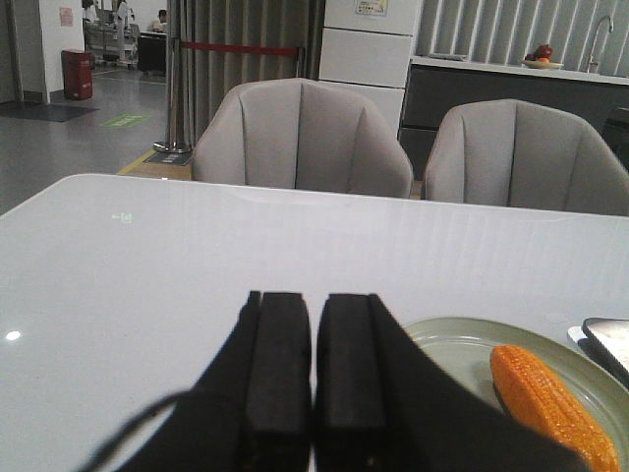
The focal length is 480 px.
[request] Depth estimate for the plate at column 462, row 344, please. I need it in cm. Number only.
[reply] 44.8
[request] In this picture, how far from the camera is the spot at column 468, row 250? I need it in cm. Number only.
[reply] 69.9
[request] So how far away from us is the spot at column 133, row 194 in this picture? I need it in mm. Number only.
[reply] 800
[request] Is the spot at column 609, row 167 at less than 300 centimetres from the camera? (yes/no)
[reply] yes
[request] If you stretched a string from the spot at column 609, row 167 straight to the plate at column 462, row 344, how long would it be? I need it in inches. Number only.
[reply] 34.3
